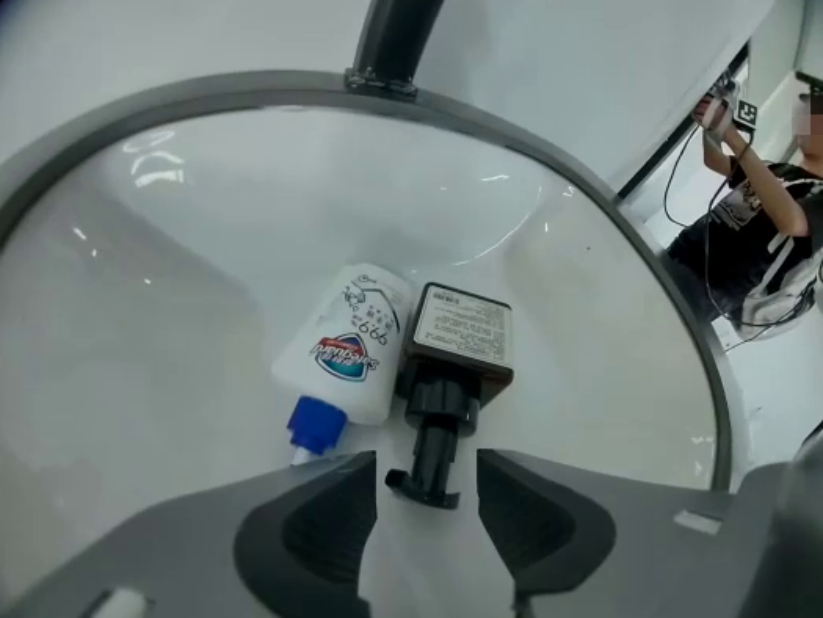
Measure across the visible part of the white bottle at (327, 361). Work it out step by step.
True span ≈ 6.9 cm
Edges: (282, 353), (394, 375)
Span in pixels = √((394 - 282)² + (375 - 353)²) = 114 px
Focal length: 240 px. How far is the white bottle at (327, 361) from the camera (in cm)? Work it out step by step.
Distance = focal length × true span / span in pixels = 240 × 6.9 / 114 = 14.5 cm
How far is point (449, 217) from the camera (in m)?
0.20
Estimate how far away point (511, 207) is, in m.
0.22
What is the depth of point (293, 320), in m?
0.17
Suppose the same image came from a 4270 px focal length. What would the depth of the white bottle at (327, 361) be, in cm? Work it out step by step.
Distance = focal length × true span / span in pixels = 4270 × 6.9 / 114 = 258.4 cm
